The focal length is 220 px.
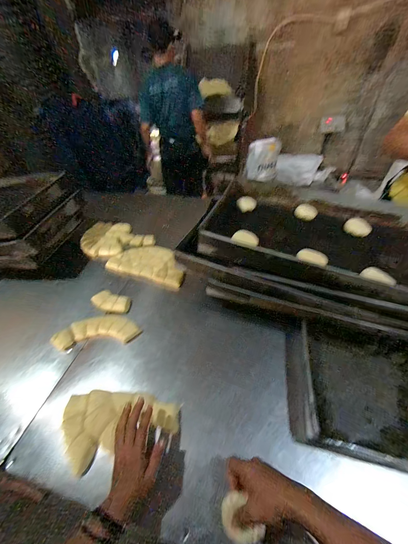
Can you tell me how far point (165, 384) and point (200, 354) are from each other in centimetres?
11.2

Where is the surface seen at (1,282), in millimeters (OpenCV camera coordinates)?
(-760, 39, 831)

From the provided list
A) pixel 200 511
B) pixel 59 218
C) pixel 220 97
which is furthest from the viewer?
pixel 220 97

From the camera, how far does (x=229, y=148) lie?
7.390 feet

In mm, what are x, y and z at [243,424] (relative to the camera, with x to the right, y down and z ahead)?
(87, 338, 490)

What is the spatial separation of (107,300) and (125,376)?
0.263 metres

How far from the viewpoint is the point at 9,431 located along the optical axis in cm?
50.0

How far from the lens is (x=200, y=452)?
1.503ft

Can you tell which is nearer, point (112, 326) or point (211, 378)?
point (211, 378)

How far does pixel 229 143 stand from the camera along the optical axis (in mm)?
2220

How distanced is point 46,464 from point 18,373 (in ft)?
0.833

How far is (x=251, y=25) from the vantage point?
6.498ft

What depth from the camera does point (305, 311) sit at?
0.575m

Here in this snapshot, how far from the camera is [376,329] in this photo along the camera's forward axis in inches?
21.04

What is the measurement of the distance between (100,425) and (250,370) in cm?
36.1

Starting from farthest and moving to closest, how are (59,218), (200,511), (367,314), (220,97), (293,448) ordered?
(220,97), (59,218), (367,314), (293,448), (200,511)

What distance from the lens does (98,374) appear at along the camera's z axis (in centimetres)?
57.9

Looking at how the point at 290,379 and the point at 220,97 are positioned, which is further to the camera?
the point at 220,97

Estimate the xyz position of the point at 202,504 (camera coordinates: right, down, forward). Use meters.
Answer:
(-0.003, 0.432, 0.411)

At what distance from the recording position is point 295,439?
0.466 meters

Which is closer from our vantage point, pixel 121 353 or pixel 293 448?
pixel 293 448

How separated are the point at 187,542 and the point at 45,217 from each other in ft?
3.111

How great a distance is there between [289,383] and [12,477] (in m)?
0.622
